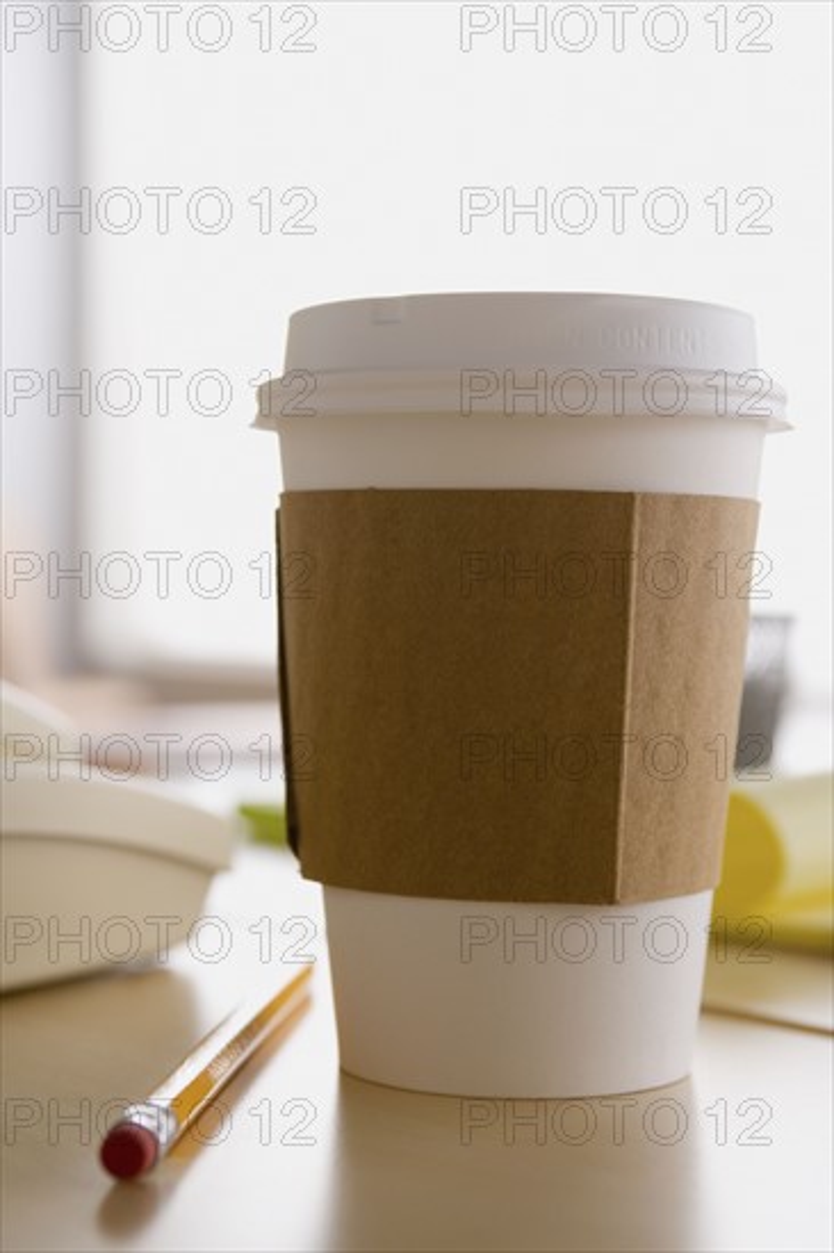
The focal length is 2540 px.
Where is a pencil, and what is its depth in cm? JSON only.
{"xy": [194, 1083], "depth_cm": 41.3}
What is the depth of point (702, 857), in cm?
44.6
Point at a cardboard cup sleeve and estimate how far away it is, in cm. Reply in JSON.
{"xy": [513, 691], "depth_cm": 42.6}
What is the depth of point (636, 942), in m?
0.437
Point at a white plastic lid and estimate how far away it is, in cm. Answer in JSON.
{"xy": [520, 347], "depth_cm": 42.4}
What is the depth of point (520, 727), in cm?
42.6
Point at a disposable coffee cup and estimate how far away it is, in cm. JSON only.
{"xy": [550, 443], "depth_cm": 42.6}
